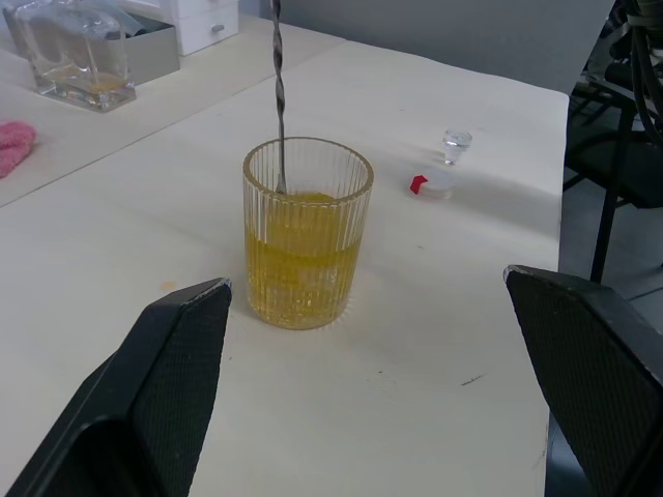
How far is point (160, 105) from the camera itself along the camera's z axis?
459 millimetres

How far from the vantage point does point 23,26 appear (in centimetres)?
39.6

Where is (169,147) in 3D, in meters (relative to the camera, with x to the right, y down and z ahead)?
(-0.157, -0.098, 0.393)

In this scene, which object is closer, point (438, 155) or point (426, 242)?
point (426, 242)

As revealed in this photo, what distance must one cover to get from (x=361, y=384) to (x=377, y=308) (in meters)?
0.059

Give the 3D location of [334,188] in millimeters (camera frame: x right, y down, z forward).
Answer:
(1, -36, 248)

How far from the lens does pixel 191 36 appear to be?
571 mm

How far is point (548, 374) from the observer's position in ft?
0.272

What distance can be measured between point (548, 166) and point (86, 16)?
19.76 inches

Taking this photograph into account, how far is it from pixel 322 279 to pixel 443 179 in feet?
0.684

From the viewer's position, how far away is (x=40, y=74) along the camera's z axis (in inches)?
16.53

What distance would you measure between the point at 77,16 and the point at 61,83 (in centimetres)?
7.0

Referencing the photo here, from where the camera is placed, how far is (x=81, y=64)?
15.84 inches

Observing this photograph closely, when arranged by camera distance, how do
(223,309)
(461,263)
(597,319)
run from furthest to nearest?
(461,263) → (223,309) → (597,319)

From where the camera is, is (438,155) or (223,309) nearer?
(223,309)

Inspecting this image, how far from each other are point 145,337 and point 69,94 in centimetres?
46.9

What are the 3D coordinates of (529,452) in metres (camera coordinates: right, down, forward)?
(0.099, 0.103, 0.204)

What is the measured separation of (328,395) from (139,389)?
0.173 meters

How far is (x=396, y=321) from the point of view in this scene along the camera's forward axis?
26.2 centimetres

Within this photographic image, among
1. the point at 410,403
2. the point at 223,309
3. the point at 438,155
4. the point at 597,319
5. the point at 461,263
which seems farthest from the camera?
the point at 438,155

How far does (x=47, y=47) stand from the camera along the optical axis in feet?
1.308

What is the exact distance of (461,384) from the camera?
23.0 cm

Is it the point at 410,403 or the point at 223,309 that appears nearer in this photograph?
the point at 223,309
